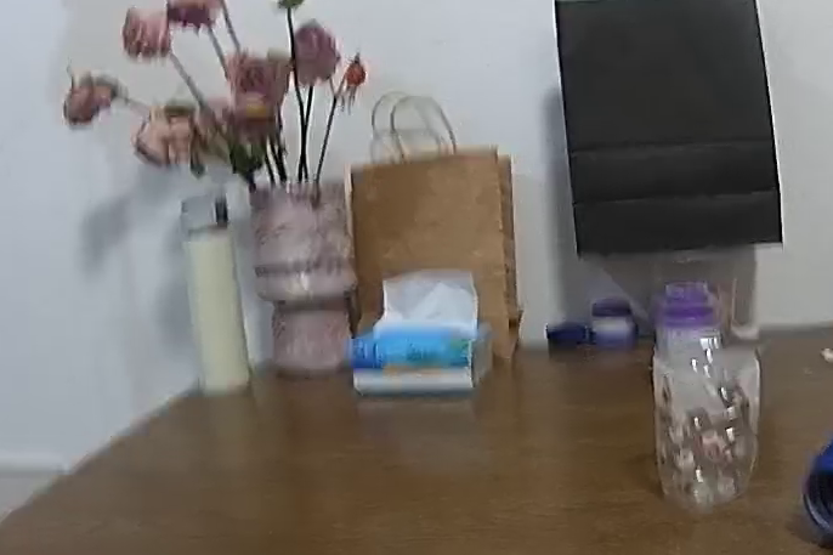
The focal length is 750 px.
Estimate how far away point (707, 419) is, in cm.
43.7
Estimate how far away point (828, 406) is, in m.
0.64
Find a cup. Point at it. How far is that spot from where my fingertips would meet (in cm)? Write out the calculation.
Where the fingertips would meet: at (493, 551), depth ≈ 13.1 cm
Cup: at (703, 440), depth ≈ 44.1 cm
Forward = object depth − fingertip depth = 44.1 − 13.1 = 31.0 cm
Right of the fingertips ≈ 12.7 cm
Down from the fingertips ≈ 1.6 cm
Total distance = √(forward² + right² + down²) = √(31.0² + 12.7² + 1.6²) = 33.5 cm
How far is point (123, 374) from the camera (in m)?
1.06
